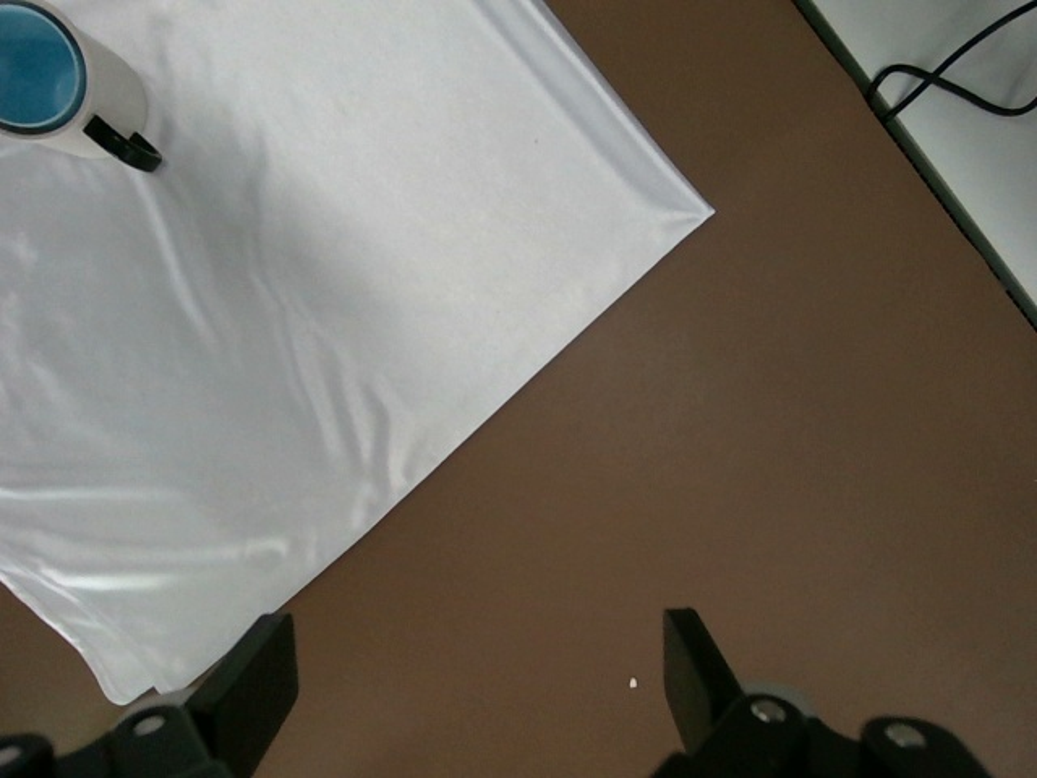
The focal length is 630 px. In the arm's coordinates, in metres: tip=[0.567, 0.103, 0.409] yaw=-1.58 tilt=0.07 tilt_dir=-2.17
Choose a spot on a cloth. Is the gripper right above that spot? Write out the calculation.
Cloth: pixel (405, 193)
Going straight down, the gripper lands at: (478, 387)
Offset right in the image: about -0.058 m
Offset up in the image: about 0.170 m
Image right, in the arm's axes = (cos(yaw), sin(yaw)) = (cos(-1.58), sin(-1.58)) = (-0.009, -1.000)
Image up, in the arm's axes = (-sin(yaw), cos(yaw)) = (1.000, -0.009)
Move = offset right * image right + offset up * image up = -0.058 * (-0.009, -1.000) + 0.170 * (1.000, -0.009) = (0.171, 0.056) m
New position = tip + move = (0.567, 0.103) + (0.171, 0.056) = (0.738, 0.159) m
Length of the move = sqrt(0.171^2 + 0.056^2) = 0.180 m
Lined up (within 0.02 m)? 0.180 >= 0.02, so no
